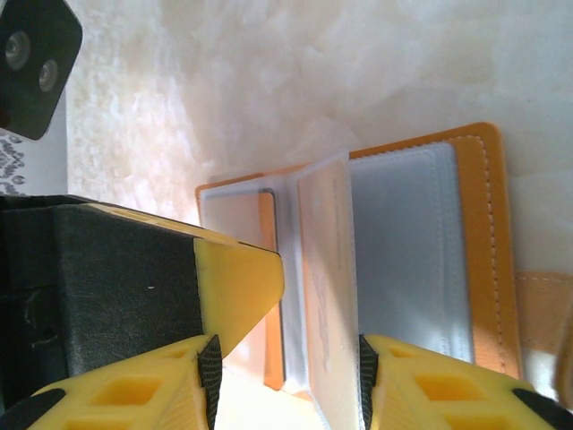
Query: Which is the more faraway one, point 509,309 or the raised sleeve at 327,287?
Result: raised sleeve at 327,287
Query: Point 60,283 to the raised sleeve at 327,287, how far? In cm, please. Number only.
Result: 7.7
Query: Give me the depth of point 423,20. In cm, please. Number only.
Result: 10.9
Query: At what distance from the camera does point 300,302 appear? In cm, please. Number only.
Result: 14.7
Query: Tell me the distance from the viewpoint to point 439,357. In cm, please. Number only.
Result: 7.5
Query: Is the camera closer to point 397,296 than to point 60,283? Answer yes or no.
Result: No
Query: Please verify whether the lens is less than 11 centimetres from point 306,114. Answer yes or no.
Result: No
